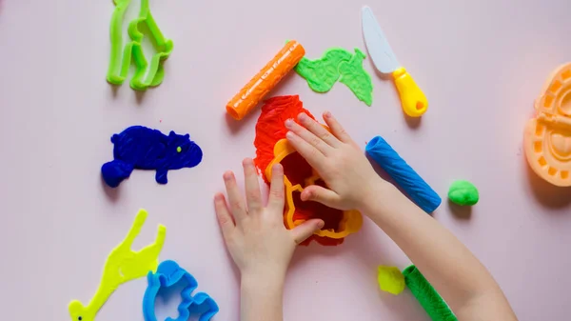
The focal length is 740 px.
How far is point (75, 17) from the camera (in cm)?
72.3
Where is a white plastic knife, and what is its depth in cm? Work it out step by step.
Pixel: (392, 66)
Edges: (362, 10), (421, 115)
Size in the image = √((421 - 362)² + (115 - 10)²) = 120 px
Actual size ≈ 13.2 cm
Depth = focal length × actual size / size in the image = 740 × 13.2 / 120 = 81.4 cm
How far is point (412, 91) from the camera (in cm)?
81.3
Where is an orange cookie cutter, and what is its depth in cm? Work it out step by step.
Pixel: (289, 210)
Edges: (272, 160), (345, 236)
Size in the image = √((345 - 272)² + (236 - 160)²) = 105 px
Actual size ≈ 11.1 cm
Depth = focal length × actual size / size in the image = 740 × 11.1 / 105 = 78.2 cm
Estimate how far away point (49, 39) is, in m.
0.714
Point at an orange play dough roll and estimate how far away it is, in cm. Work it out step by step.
Pixel: (265, 80)
Edges: (230, 115), (301, 45)
Size in the image = √((301 - 230)² + (115 - 45)²) = 100 px
Actual size ≈ 10.2 cm
Depth = focal length × actual size / size in the image = 740 × 10.2 / 100 = 75.5 cm
